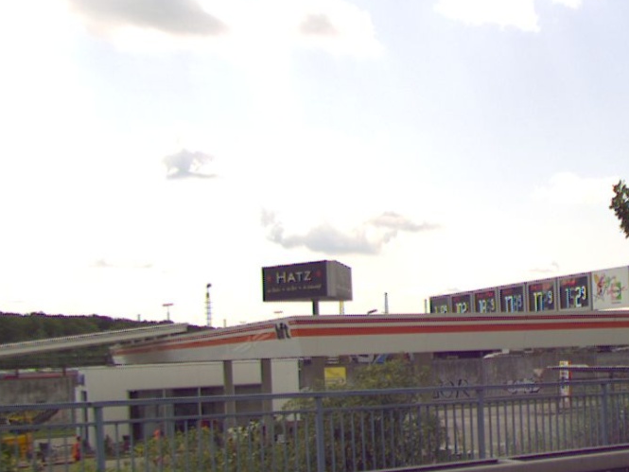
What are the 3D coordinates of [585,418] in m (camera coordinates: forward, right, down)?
(12.49, 3.74, 2.41)

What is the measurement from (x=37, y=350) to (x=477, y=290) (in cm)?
1752

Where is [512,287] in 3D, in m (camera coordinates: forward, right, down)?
(28.20, 6.03, 1.47)

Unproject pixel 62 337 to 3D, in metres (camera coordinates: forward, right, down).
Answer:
(33.75, -8.38, 3.40)

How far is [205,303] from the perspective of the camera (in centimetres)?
7303

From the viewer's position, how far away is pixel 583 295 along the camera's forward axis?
80.3 feet

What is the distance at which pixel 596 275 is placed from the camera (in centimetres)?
2388

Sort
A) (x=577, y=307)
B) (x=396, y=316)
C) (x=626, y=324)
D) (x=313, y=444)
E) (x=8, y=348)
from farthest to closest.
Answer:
(x=8, y=348) → (x=577, y=307) → (x=626, y=324) → (x=396, y=316) → (x=313, y=444)

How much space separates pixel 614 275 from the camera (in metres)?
23.2

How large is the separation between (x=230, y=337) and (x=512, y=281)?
8.79m

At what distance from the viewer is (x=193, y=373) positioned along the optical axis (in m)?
52.9

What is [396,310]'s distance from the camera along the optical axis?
2002 cm

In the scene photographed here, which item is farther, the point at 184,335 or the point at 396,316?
the point at 184,335

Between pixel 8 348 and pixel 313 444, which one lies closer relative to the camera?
pixel 313 444

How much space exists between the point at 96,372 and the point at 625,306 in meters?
35.4

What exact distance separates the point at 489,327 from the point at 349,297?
13.2 metres

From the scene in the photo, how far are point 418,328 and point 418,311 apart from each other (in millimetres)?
370

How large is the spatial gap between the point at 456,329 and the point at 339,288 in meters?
11.6

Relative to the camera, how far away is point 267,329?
21.6 meters

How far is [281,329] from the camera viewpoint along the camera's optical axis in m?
20.4

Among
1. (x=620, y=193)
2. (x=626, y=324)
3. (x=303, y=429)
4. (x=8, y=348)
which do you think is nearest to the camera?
(x=620, y=193)

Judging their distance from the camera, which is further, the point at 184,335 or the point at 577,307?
the point at 184,335

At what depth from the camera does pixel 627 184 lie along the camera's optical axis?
29.1 ft
